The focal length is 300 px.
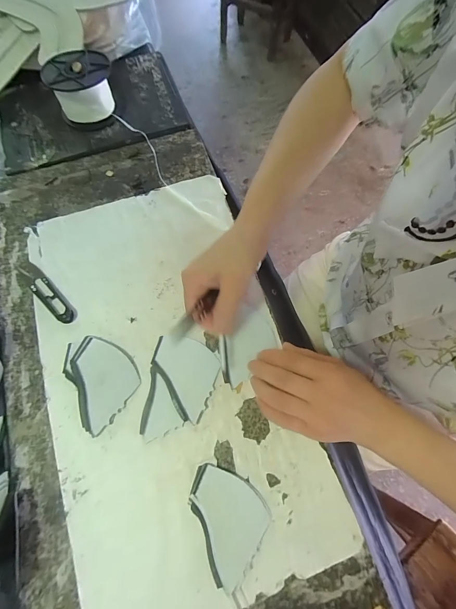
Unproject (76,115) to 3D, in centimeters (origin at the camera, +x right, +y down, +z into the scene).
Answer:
(-23.1, -28.7, 45.1)

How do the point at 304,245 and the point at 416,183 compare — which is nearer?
the point at 416,183

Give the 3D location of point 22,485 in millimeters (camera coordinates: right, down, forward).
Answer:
(-200, 176, 288)

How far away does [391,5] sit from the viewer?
0.258m

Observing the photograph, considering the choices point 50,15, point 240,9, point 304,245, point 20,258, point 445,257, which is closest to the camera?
point 445,257

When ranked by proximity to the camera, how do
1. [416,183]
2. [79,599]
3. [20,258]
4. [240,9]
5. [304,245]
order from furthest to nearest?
[240,9] → [304,245] → [20,258] → [79,599] → [416,183]

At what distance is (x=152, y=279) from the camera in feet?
1.184

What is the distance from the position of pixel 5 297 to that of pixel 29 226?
0.102 m

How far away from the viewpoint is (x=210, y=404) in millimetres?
309

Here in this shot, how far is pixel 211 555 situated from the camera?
263 mm

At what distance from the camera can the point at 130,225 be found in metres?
0.393

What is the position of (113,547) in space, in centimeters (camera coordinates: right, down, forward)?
(-10.4, 22.0, 26.8)

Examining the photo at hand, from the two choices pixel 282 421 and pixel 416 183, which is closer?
pixel 416 183

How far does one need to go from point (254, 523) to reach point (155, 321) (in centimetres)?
22.1

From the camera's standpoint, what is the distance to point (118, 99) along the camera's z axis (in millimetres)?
470

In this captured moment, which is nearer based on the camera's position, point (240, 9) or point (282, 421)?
point (282, 421)

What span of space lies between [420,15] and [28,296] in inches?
17.67

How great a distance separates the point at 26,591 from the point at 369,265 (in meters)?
0.424

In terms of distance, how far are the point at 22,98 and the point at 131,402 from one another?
52.5 cm

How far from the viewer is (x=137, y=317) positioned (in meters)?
0.343

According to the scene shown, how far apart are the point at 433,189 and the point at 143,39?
0.627 m

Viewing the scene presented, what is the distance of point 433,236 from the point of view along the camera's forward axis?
18.9cm

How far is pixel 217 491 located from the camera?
27.9 centimetres
